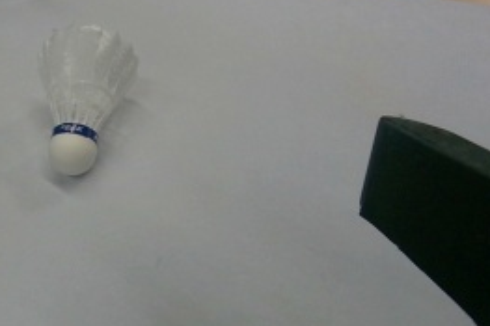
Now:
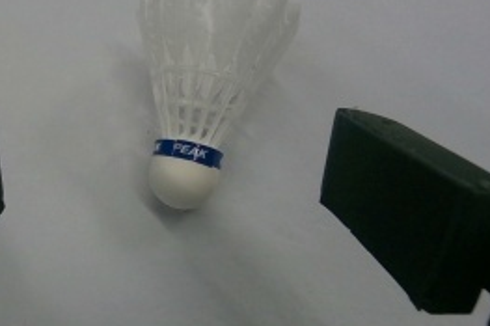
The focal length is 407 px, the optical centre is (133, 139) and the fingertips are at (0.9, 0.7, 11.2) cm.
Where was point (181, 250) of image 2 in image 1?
[79, 206]
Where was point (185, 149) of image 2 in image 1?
[67, 127]
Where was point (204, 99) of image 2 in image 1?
[78, 99]
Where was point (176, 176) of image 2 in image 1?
[63, 143]
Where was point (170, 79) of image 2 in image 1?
[56, 91]
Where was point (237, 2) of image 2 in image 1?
[90, 39]
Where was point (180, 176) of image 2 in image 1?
[66, 143]
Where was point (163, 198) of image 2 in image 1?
[60, 168]
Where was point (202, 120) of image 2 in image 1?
[78, 111]
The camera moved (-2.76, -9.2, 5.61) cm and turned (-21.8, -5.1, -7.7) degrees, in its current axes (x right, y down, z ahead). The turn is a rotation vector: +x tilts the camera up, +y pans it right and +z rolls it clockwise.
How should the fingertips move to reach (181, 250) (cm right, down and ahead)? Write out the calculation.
In image 1: (79, 206)
Lens distortion: small
Corrected for the turn = (79, 206) rotated by (21.8, 5.1, 7.7) degrees = (117, 44)
Shift in y = 44 - 250 = -206 px
Pixels from centre = 44 - 139 = -95 px
Depth = (focal length * move down - pixels from centre * move ahead) / shift = (407 * (-9.2) - (-95) * 5.61) / (-206) = (-3744.4 - (-532.95)) / (-206) = -3211.45 / (-206) = 15.6 cm
Right of the camera = (x - centre x) * depth / focal length = (181 - 133) * 15.6 / 407 = 1.8 cm
Down from the camera = (y - centre y) * depth / focal length = (250 - 139) * 15.6 / 407 = 4.3 cm
Offset = (right, down, depth) - fingertips = (1.8, 4.3, 15.6) - (0.9, 0.7, 11.2) = (0.9, 3.6, 4.4) cm
Between the fingers? no
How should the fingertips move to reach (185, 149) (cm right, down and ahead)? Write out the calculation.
In image 1: (67, 127)
Lens distortion: small
Corrected for the turn = (67, 127) rotated by (21.8, 5.1, 7.7) degrees = (113, -44)
Shift in y = -44 - 149 = -193 px
Pixels from centre = -44 - 139 = -183 px
Depth = (focal length * move down - pixels from centre * move ahead) / shift = (407 * (-9.2) - (-183) * 5.61) / (-193) = (-3744.4 - (-1026.63)) / (-193) = -2717.77 / (-193) = 14.1 cm
Right of the camera = (x - centre x) * depth / focal length = (185 - 133) * 14.1 / 407 = 1.8 cm
Down from the camera = (y - centre y) * depth / focal length = (149 - 139) * 14.1 / 407 = 0.3 cm
Offset = (right, down, depth) - fingertips = (1.8, 0.3, 14.1) - (0.9, 0.7, 11.2) = (0.9, -0.4, 2.9) cm
Between the fingers? no
